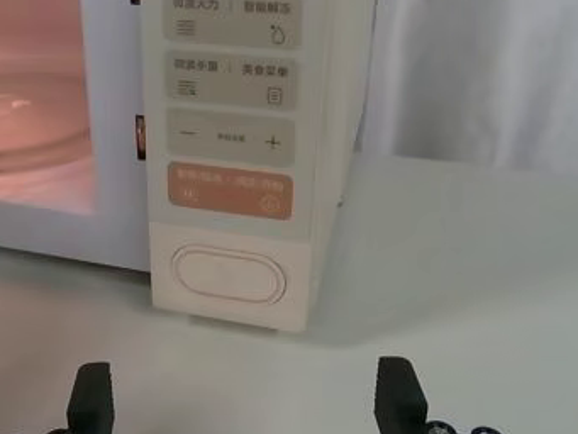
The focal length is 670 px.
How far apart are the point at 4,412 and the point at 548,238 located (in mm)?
351

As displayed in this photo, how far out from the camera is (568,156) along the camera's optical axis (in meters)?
0.624

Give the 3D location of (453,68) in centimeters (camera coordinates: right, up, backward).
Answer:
(14.6, 13.4, -61.0)

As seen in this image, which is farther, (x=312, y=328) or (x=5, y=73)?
(x=5, y=73)

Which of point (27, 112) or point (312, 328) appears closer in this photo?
point (312, 328)

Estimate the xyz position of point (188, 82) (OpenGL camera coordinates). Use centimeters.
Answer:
(-4.3, 5.8, -28.4)

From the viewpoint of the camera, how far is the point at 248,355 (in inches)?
13.54

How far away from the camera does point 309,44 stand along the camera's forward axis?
0.882 ft

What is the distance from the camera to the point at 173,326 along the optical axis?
0.358m

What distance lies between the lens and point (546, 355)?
36.2 cm

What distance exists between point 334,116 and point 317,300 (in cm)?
12.0

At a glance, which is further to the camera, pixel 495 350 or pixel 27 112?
pixel 27 112

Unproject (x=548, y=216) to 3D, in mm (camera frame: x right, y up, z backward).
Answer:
(179, 2, -490)

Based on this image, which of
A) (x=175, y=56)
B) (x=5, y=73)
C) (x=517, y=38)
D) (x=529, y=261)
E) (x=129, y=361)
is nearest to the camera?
(x=175, y=56)

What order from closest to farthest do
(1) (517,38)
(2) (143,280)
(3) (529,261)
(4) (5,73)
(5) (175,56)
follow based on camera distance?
1. (5) (175,56)
2. (2) (143,280)
3. (3) (529,261)
4. (4) (5,73)
5. (1) (517,38)

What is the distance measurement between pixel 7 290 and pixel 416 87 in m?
0.409

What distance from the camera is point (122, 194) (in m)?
0.317

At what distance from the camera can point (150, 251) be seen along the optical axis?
0.330m

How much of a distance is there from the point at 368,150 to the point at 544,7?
7.82 inches

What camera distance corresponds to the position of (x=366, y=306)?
0.386m

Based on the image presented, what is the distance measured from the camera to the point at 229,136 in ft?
0.961

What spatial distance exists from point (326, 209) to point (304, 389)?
0.088 metres

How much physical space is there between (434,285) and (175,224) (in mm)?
168
